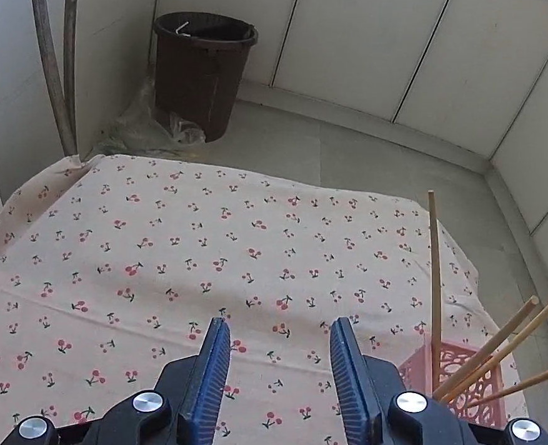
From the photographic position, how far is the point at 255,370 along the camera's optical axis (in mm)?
319

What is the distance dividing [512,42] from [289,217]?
0.992m

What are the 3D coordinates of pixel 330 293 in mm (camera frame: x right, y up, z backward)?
(58, -73, -390)

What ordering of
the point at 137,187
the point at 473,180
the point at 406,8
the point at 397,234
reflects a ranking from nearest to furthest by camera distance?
the point at 137,187 → the point at 397,234 → the point at 406,8 → the point at 473,180

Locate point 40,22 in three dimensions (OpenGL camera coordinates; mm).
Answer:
(-284, 246, -359)

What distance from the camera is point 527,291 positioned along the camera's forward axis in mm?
889

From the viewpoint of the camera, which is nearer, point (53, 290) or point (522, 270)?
point (53, 290)

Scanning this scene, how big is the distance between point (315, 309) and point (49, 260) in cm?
27.5

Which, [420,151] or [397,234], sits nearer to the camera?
[397,234]

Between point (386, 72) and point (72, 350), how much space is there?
1074 mm

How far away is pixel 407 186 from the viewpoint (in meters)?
1.087

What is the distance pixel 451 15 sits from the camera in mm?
895

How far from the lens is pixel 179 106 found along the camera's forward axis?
88.4cm

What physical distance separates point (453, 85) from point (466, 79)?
4.8 centimetres

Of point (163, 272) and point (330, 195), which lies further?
point (330, 195)

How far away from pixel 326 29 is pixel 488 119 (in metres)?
0.606

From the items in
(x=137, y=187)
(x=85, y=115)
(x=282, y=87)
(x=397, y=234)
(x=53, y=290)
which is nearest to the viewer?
(x=53, y=290)

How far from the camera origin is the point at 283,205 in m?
0.471

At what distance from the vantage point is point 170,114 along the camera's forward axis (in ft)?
2.918

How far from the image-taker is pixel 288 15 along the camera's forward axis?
3.160ft

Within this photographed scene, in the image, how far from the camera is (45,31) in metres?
0.371

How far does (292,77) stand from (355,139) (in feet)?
0.929

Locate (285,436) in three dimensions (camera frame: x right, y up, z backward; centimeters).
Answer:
(0.9, -17.5, -28.1)
